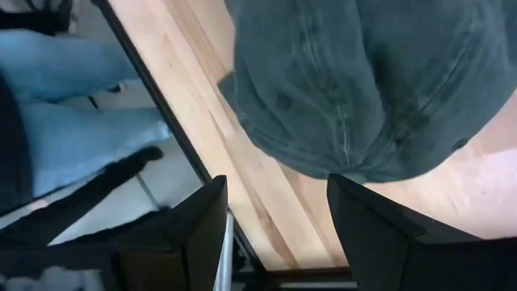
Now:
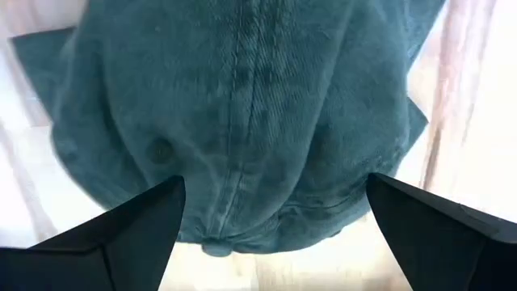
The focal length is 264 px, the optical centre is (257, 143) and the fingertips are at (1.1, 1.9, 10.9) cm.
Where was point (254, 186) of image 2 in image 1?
[351, 111]
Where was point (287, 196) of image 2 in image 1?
[378, 111]
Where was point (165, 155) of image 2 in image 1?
[287, 104]
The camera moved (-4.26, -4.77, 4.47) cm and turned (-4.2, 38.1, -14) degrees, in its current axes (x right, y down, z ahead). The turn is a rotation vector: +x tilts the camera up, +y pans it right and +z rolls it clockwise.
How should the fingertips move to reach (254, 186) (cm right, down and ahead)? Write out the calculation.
In image 1: (351, 111)
Lens distortion: small
Corrected for the turn = (351, 111) rotated by (4.2, -38.1, 14) degrees = (178, 93)
Disparity in y = 93 - 186 = -93 px
Pixels from centre = 93 - 143 = -50 px
Depth = (focal length * move down - pixels from centre * move ahead) / disparity = (264 * (-4.77) - (-50) * 4.47) / (-93) = (-1259.28 - (-223.5)) / (-93) = -1035.78 / (-93) = 11.1 cm
Right of the camera = (x - centre x) * depth / focal length = (254 - 257) * 11.1 / 264 = -0.1 cm
Down from the camera = (y - centre y) * depth / focal length = (186 - 143) * 11.1 / 264 = 1.8 cm
From the fingertips = (right, down, depth) - fingertips = (-0.1, 1.8, 11.1) - (1.1, 1.9, 10.9) = (-1.2, -0.1, 0.2) cm
Between the fingers? yes
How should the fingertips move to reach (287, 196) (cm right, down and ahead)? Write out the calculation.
In image 1: (378, 111)
Lens distortion: small
Corrected for the turn = (378, 111) rotated by (4.2, -38.1, 14) degrees = (202, 101)
Disparity in y = 101 - 196 = -95 px
Pixels from centre = 101 - 143 = -42 px
Depth = (focal length * move down - pixels from centre * move ahead) / disparity = (264 * (-4.77) - (-42) * 4.47) / (-95) = (-1259.28 - (-187.74)) / (-95) = -1071.54 / (-95) = 11.3 cm
Right of the camera = (x - centre x) * depth / focal length = (287 - 257) * 11.3 / 264 = 1.3 cm
Down from the camera = (y - centre y) * depth / focal length = (196 - 143) * 11.3 / 264 = 2.3 cm
From the fingertips = (right, down, depth) - fingertips = (1.3, 2.3, 11.3) - (1.1, 1.9, 10.9) = (0.2, 0.4, 0.4) cm
Between the fingers? yes
